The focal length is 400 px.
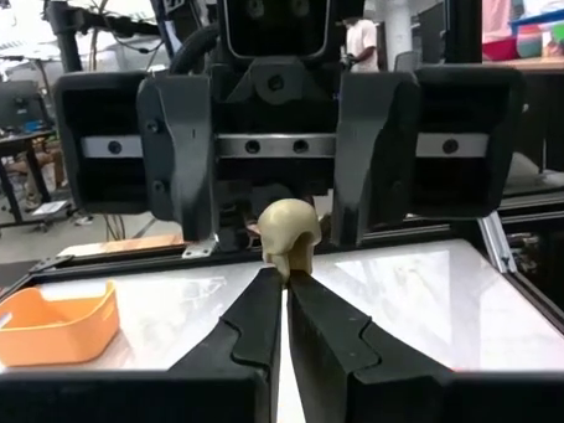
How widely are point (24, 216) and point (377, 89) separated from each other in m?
4.755

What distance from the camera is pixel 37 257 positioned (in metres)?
3.198

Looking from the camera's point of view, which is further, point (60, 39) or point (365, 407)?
point (60, 39)

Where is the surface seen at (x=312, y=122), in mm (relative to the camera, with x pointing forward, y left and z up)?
(171, -12, 37)

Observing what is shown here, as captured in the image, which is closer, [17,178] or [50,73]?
[17,178]

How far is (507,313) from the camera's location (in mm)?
442

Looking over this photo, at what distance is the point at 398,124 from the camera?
0.148 metres

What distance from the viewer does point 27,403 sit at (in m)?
0.033

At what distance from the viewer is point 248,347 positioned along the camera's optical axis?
0.064 m

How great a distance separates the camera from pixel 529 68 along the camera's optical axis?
1.882m

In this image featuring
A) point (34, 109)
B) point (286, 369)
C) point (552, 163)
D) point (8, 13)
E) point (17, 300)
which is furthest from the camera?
point (8, 13)

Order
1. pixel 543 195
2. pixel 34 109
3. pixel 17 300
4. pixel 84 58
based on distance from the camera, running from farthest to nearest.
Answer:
pixel 34 109 > pixel 84 58 > pixel 543 195 > pixel 17 300

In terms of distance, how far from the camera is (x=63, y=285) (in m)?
0.646

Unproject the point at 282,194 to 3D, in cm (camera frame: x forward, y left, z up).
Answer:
(18.0, 0.1, 0.8)

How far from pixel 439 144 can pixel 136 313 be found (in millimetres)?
484

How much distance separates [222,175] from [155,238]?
2.172 feet

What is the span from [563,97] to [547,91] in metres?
0.308

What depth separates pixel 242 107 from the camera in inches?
6.66

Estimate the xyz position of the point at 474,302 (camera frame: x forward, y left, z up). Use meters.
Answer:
(0.468, -0.214, -0.102)

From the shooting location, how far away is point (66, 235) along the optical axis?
3643 mm

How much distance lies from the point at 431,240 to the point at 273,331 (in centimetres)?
60.2

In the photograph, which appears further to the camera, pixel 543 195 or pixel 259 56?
pixel 543 195

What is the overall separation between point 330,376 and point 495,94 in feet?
0.448
